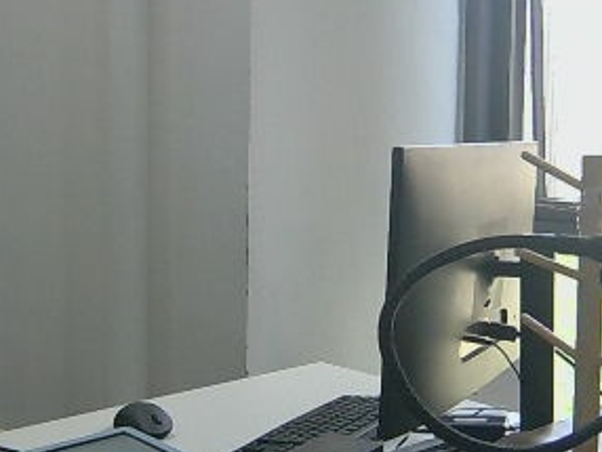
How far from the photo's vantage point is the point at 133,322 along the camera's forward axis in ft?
8.64

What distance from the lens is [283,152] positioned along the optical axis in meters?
2.51

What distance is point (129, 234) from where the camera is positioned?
260.7 centimetres

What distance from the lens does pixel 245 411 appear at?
5.177 feet

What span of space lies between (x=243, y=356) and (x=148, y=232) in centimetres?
43.2

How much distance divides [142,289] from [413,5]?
112.6 centimetres

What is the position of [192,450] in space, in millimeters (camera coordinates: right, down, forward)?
(-153, 317, 1378)

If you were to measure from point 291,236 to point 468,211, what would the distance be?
1.40 m

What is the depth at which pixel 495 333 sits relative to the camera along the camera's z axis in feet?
4.21

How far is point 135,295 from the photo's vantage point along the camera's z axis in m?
2.62

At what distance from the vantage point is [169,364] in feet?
8.61

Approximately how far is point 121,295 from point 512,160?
155.0 centimetres

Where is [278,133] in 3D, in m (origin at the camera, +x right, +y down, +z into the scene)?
(-0.057, -0.236, 2.496)

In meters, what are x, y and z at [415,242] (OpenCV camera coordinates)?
(0.122, 0.018, 1.062)

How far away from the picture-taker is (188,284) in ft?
8.40

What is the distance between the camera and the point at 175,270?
257.8 cm
